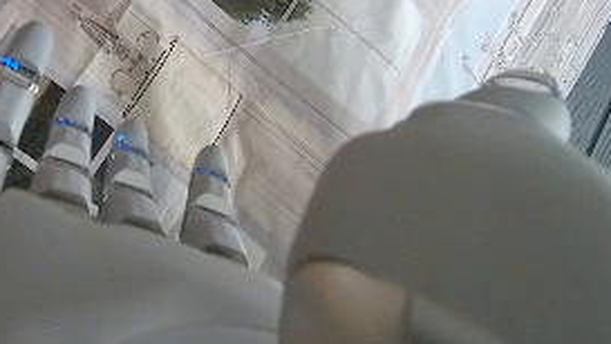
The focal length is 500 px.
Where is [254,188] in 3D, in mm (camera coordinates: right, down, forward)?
(-67, 19, 625)

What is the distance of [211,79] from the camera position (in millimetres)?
594

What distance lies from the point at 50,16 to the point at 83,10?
3.9 cm

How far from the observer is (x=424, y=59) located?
0.692 meters

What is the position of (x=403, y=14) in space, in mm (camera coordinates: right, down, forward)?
(117, -185, 660)

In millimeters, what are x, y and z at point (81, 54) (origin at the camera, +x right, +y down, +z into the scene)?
(-257, -124, 525)

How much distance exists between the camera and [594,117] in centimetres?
181.5

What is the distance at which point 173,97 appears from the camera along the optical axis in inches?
22.47

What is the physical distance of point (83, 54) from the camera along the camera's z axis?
1.727 ft

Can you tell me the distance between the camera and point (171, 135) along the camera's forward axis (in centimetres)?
57.7

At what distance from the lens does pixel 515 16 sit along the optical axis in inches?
31.60

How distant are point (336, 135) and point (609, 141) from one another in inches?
53.72

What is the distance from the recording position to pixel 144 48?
0.548 metres

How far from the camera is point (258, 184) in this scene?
2.053 feet
